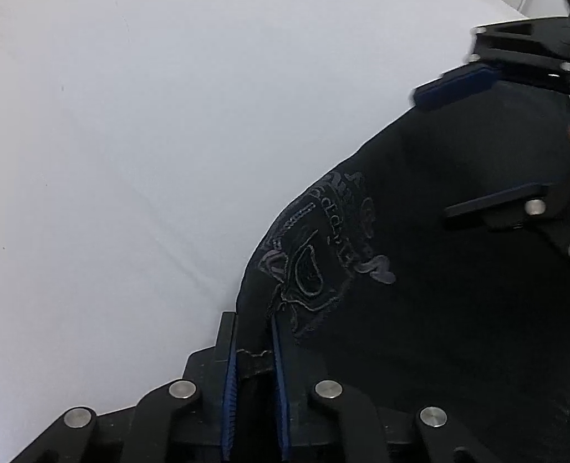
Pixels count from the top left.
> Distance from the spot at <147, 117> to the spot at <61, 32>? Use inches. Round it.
about 10 inches
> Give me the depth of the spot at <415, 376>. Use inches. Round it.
about 6 inches
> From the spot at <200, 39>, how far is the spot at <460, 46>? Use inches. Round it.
about 15 inches
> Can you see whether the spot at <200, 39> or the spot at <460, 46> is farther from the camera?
the spot at <460, 46>
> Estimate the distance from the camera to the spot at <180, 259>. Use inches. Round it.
about 7 inches
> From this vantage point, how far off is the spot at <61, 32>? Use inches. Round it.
about 12 inches
